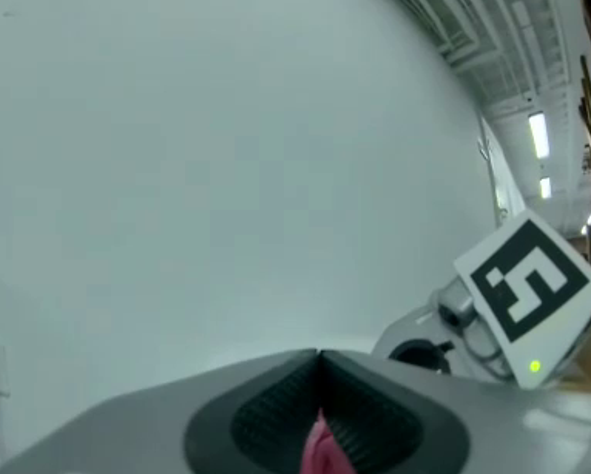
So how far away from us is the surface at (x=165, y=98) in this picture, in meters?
approximately 0.352 m
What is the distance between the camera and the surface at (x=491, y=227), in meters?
approximately 1.425 m
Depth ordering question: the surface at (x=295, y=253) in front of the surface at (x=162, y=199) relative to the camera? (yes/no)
no
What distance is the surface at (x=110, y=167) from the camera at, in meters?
approximately 0.302 m
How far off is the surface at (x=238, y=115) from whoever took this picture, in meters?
approximately 0.425 m
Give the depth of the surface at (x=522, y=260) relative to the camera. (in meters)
approximately 0.094 m
